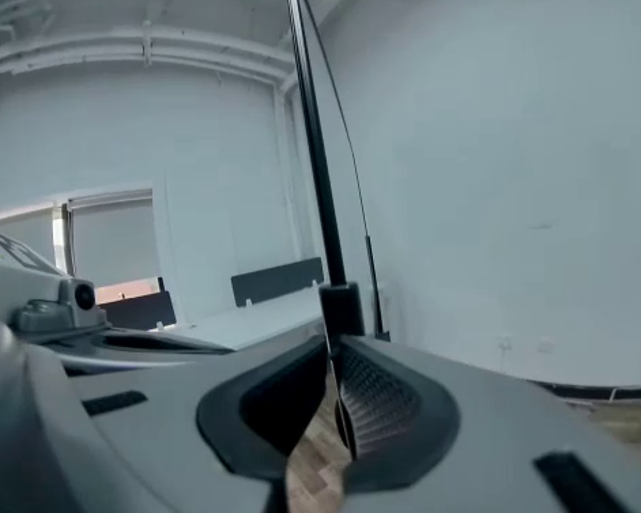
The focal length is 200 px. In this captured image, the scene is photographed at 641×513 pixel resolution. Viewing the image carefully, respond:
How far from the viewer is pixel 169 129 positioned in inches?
46.87

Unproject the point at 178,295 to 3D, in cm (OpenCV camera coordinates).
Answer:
(-97.2, 28.4, 126.3)

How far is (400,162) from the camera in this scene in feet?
4.153

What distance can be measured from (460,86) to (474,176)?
0.548 metres

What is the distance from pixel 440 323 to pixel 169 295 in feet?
6.000

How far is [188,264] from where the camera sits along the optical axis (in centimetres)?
131.1

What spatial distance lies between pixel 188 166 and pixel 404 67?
1.707 meters

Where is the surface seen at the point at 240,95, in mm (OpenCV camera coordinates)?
(-739, -1417, 1463)

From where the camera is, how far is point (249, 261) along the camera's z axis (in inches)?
61.44

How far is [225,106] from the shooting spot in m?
1.402

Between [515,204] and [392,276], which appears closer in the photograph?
[515,204]

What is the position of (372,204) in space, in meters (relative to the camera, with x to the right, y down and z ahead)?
(0.408, -0.407, 1.553)

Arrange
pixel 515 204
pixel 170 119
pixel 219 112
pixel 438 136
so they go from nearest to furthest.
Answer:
pixel 515 204 < pixel 438 136 < pixel 170 119 < pixel 219 112

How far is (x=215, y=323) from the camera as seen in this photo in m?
1.195

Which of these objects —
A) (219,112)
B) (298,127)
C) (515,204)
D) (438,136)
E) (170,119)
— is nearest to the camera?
(515,204)

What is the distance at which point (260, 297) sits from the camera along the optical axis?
4.914ft

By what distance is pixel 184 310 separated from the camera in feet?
4.198

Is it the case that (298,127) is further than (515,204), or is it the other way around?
(298,127)

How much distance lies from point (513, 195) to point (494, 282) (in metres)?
0.494

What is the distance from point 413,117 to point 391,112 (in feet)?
0.619

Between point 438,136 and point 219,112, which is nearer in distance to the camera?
point 438,136

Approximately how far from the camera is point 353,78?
136.2 centimetres

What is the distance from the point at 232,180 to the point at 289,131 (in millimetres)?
747
